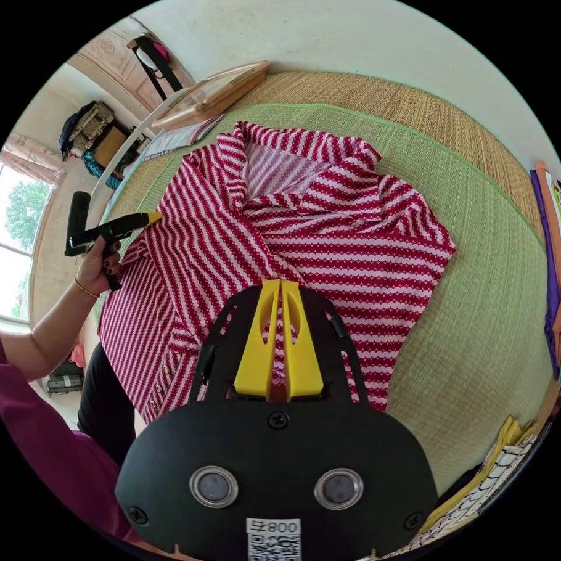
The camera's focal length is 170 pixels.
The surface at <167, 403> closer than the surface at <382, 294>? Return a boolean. false
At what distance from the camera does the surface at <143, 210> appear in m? 0.351 m
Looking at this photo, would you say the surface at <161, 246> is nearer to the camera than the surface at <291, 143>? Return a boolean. false
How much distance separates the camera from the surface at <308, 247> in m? 0.199 m
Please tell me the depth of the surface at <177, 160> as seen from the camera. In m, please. 0.351 m
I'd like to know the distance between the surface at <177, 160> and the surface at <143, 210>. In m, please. 0.161 m
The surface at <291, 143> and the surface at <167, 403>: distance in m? 0.486 m
